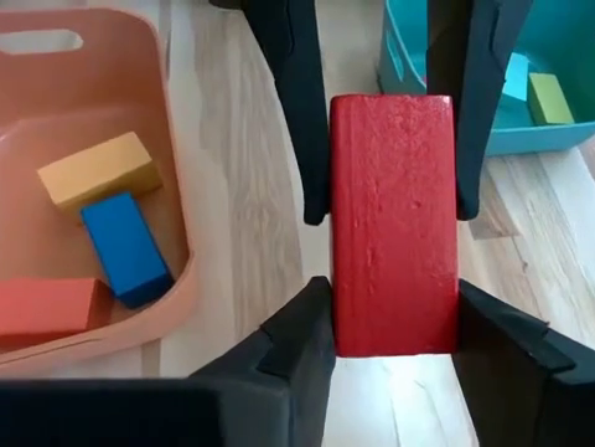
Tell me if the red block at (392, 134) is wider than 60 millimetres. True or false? false
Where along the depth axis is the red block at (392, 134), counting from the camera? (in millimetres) 91 millimetres
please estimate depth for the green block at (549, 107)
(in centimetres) 35.8 centimetres
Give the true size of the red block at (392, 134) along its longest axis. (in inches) 2.3 inches
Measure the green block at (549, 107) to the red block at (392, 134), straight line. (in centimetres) 32.8 centimetres
